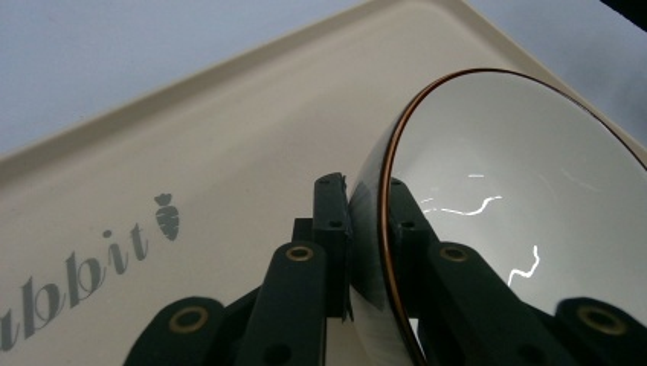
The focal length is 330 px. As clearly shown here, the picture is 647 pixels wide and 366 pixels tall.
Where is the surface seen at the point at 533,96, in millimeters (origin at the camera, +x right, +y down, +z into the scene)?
(65, -27, 102)

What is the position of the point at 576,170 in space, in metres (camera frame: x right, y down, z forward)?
(0.085, -0.004, 0.111)

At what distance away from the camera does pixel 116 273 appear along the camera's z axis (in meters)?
0.12

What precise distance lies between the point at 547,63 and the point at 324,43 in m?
0.19

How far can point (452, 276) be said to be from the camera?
60 millimetres

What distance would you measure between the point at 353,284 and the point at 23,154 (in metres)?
0.13

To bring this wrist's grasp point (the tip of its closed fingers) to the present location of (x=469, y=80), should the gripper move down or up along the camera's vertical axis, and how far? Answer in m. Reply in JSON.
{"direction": "up", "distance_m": 0.037}

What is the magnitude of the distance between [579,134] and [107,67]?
19.7 centimetres

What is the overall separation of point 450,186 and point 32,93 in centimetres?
18.2

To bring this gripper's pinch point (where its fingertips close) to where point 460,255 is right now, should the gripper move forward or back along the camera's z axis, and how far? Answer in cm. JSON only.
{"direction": "back", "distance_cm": 4.7}

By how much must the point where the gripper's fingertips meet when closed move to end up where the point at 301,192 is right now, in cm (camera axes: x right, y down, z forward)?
(-2.0, -0.3, 3.9)

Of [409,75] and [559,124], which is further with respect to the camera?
[409,75]

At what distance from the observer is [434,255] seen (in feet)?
0.21

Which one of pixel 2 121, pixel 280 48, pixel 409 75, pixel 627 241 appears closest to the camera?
pixel 627 241

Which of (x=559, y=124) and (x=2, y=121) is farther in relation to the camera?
(x=2, y=121)

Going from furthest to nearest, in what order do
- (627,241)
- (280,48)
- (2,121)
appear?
(280,48), (2,121), (627,241)

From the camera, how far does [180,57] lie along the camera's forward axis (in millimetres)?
172

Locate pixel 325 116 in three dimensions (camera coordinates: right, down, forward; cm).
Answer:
(0.1, -3.6, 17.7)

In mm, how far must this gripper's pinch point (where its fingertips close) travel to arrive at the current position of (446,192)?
47

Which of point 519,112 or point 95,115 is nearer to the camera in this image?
point 519,112

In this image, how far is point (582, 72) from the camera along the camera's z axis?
0.884ft

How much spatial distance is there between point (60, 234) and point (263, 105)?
0.10 meters

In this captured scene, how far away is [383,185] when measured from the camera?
0.240 ft

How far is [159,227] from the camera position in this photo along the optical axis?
0.424 ft

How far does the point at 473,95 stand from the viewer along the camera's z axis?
10.1 centimetres

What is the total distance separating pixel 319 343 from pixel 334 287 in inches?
0.95

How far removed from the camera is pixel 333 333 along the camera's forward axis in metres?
0.13
